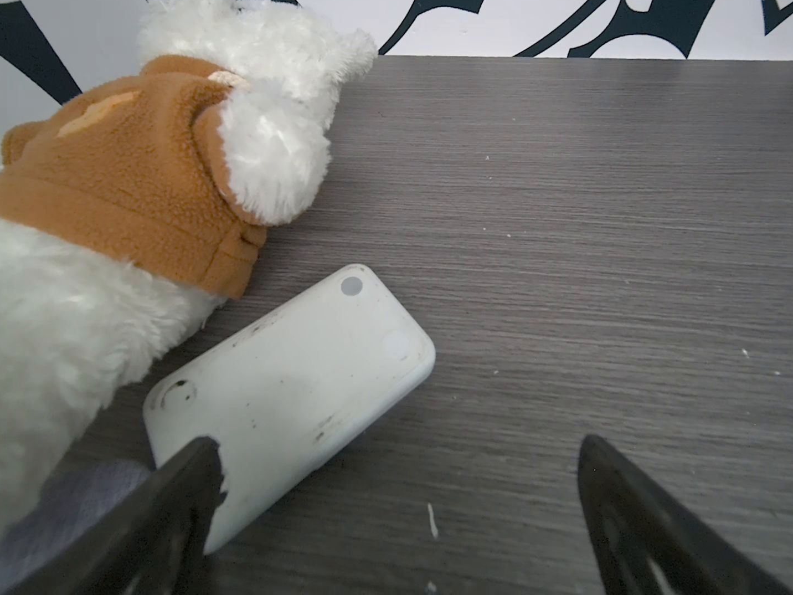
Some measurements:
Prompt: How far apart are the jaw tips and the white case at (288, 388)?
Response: Around 6.6 centimetres.

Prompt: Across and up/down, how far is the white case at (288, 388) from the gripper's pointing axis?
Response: 4.0 centimetres left, then 2.5 centimetres down.

